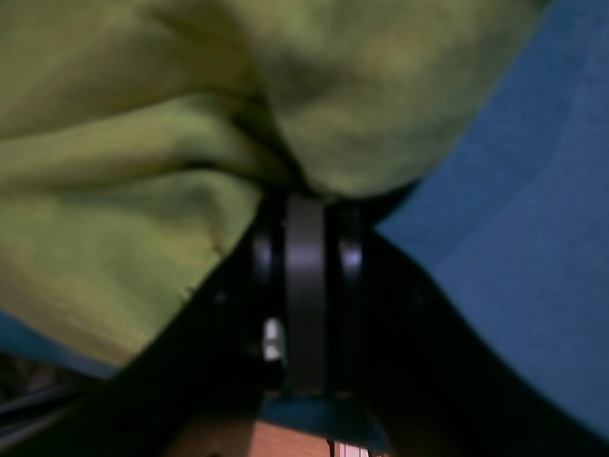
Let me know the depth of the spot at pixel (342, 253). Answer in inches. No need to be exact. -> The spot at pixel (342, 253) sits about 4 inches away.
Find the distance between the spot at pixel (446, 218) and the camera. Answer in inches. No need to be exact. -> The spot at pixel (446, 218) sits about 4 inches away.
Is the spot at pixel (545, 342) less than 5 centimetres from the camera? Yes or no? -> no
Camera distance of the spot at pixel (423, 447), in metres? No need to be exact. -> Somewhere near 0.07 metres.
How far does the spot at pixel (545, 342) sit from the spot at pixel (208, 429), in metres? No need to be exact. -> That's roughly 0.07 metres.
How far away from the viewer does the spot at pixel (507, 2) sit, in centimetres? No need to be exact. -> 9 centimetres.
